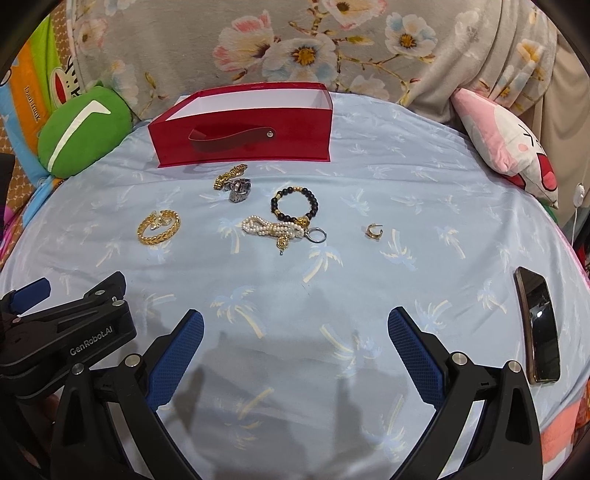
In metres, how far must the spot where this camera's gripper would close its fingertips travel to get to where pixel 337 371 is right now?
0.07

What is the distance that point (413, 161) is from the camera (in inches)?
15.05

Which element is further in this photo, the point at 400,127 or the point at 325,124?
the point at 400,127

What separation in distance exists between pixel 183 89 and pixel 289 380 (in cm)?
77.9

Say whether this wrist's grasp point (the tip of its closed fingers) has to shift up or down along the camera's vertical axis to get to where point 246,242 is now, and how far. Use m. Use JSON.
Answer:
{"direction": "up", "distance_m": 0.043}

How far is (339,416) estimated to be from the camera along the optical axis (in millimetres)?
127

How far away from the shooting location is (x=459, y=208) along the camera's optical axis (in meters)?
0.29

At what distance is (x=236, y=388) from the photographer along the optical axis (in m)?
0.14

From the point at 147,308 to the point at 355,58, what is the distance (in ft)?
2.43

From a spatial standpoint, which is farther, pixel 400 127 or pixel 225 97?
pixel 400 127

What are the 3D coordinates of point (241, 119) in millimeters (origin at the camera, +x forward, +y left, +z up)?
(298, 83, 193)

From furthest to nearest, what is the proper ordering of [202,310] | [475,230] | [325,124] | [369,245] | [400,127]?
[400,127], [325,124], [475,230], [369,245], [202,310]

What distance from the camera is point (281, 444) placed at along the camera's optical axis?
11.3 centimetres

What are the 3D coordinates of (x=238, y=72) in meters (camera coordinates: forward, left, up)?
(0.509, 0.172, 0.515)

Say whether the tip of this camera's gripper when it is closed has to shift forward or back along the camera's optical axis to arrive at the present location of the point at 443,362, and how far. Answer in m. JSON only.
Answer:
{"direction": "back", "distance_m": 0.066}

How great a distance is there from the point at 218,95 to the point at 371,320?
0.58m

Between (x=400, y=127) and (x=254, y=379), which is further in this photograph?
(x=400, y=127)

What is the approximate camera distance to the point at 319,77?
53.9 cm

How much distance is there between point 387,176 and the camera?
1.093 ft

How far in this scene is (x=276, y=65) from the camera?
50.0 cm

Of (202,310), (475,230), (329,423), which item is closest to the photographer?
(329,423)

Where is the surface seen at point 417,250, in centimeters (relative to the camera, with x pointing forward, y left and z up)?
(23.1, -13.5, -0.2)

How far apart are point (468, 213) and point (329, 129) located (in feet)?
0.84

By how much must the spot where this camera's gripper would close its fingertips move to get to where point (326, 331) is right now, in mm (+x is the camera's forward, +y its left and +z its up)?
(43, -23, -30)

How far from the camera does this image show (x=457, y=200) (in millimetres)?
300

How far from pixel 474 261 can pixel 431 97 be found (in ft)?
1.96

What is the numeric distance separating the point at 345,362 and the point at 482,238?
0.26 meters
